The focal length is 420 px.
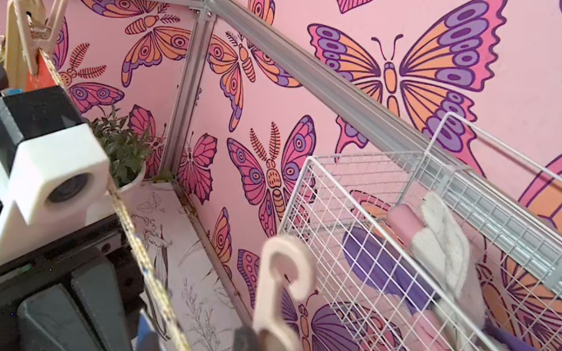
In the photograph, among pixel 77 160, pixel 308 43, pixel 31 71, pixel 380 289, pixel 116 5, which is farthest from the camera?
pixel 116 5

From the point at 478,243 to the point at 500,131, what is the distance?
0.337 feet

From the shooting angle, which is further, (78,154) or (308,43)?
(308,43)

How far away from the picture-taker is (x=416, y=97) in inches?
19.45

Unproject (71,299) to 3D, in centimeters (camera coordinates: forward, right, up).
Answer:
(18.3, -9.5, -5.2)

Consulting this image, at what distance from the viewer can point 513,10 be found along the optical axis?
0.413 metres

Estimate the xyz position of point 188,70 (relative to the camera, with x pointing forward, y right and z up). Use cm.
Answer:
(84.5, -19.6, 20.7)

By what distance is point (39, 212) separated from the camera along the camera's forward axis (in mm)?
142

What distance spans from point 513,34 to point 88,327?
1.368ft

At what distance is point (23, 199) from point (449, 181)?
376mm

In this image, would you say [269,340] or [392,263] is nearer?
[269,340]

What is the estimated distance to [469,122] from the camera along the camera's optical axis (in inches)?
18.12

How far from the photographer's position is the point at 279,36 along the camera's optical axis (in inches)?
24.95

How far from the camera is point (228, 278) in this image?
0.784 m

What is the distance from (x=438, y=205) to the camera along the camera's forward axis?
377mm

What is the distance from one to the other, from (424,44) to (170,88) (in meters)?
0.547

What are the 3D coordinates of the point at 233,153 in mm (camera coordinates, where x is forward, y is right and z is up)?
(785, -94, 41)

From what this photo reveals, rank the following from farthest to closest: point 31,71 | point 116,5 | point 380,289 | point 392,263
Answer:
point 116,5
point 392,263
point 380,289
point 31,71

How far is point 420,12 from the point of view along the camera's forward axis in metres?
0.478

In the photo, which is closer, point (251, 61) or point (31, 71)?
point (31, 71)

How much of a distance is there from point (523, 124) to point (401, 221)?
0.431 feet

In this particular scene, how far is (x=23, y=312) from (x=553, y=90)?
42.5 cm

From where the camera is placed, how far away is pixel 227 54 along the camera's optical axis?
0.774 m
